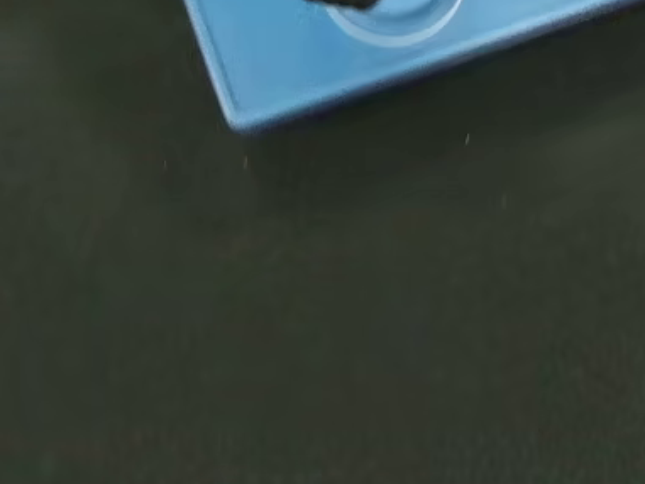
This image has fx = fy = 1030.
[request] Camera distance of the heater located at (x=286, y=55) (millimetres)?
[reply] 295mm
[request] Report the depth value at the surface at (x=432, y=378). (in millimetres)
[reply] 290mm
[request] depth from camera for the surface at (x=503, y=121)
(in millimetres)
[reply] 310mm
